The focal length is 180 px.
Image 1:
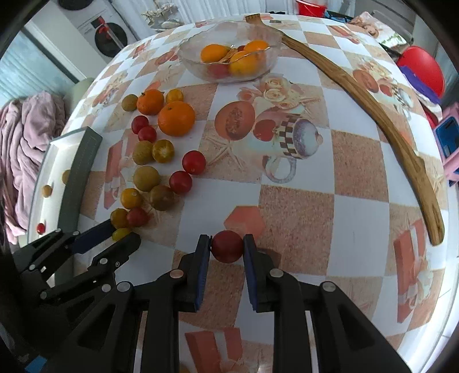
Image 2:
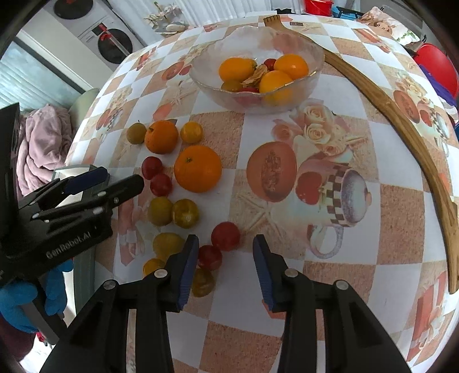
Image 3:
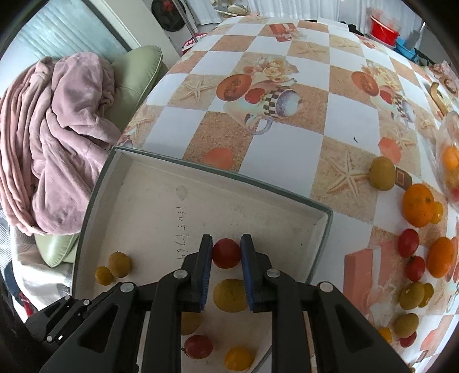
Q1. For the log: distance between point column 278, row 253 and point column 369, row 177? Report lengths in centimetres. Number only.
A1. 10.3

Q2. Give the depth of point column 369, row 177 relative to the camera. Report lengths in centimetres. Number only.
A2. 11.5

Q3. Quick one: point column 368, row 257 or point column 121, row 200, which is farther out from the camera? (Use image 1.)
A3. point column 121, row 200

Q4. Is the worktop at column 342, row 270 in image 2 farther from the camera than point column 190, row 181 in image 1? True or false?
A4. False.

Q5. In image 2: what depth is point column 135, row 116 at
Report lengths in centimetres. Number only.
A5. 22.6

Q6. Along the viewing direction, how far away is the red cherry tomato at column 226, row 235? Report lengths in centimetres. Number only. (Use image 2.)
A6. 11.9

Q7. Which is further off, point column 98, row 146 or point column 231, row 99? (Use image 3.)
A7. point column 98, row 146

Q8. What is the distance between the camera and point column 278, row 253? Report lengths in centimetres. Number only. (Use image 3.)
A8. 12.0

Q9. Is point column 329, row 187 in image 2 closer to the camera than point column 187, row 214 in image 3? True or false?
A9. True.

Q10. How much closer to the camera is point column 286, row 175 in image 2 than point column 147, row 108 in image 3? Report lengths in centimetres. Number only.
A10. 7.4

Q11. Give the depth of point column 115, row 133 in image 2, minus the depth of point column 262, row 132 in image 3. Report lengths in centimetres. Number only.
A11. 7.9

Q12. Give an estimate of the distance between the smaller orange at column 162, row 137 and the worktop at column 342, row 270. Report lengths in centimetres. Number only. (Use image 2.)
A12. 19.3

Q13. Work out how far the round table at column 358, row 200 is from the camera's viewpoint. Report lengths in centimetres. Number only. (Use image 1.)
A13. 11.9

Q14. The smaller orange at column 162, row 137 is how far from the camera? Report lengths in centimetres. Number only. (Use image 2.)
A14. 15.6

